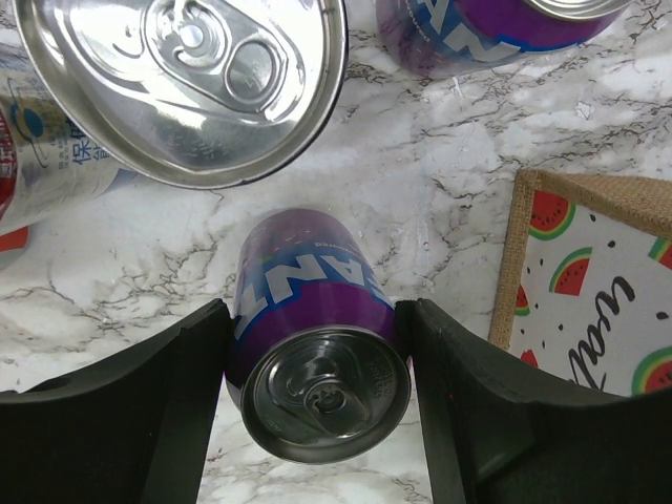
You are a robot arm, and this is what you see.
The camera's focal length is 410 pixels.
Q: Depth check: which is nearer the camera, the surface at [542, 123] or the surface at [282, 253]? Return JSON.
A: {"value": "surface at [282, 253]"}
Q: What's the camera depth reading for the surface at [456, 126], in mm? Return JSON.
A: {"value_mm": 224}
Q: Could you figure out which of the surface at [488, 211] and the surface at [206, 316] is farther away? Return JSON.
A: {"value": "surface at [488, 211]"}
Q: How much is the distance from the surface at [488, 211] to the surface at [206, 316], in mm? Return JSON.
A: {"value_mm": 180}
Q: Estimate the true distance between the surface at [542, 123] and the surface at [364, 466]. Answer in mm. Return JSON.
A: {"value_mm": 252}
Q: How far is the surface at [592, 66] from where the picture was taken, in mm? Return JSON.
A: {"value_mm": 222}
